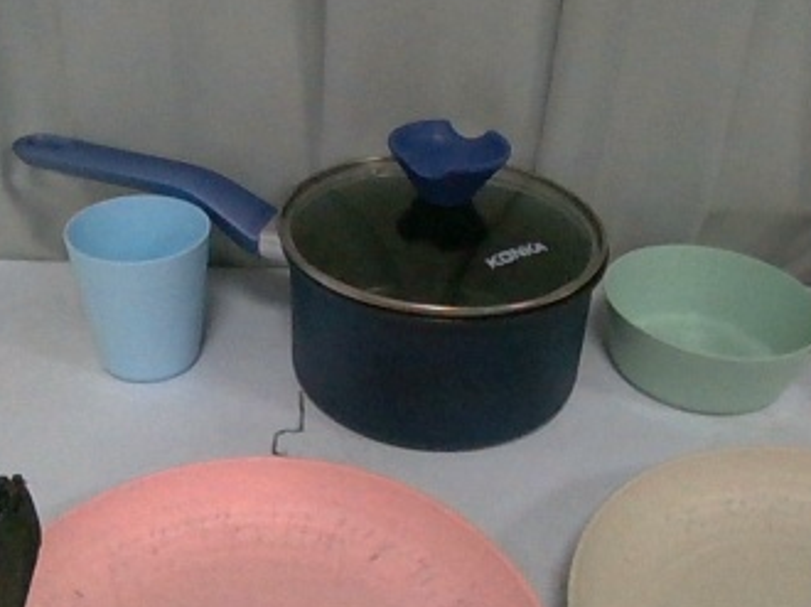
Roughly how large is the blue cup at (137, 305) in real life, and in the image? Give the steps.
Physical size ≈ 10.2 cm
Edge pixels: (137, 195), (137, 379)
Size in pixels = 379 - 195 = 184 px
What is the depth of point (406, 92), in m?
0.558
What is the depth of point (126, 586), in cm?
41.3
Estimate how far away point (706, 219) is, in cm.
61.2
